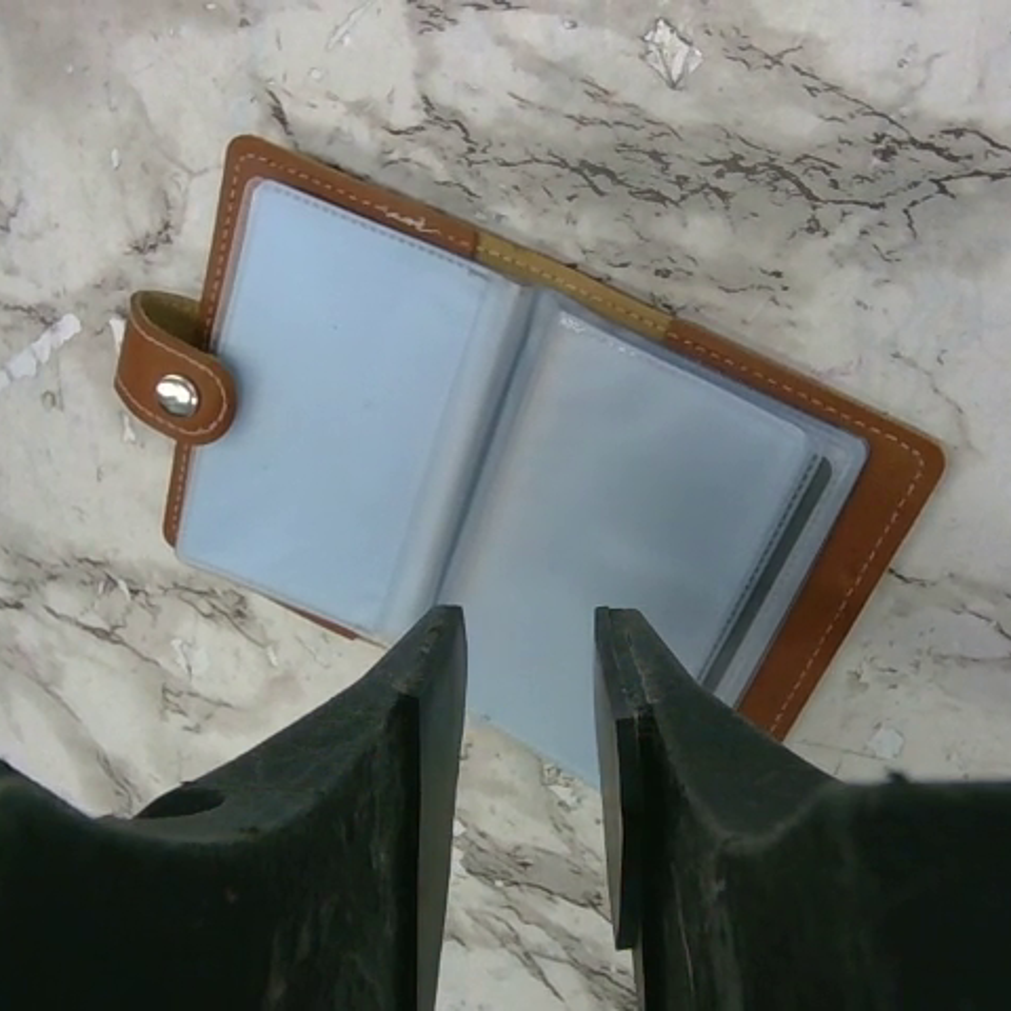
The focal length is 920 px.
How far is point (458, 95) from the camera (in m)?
0.184
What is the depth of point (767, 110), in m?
0.162
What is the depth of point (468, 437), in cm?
19.4
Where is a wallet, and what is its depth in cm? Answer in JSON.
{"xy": [470, 437], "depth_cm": 19.3}
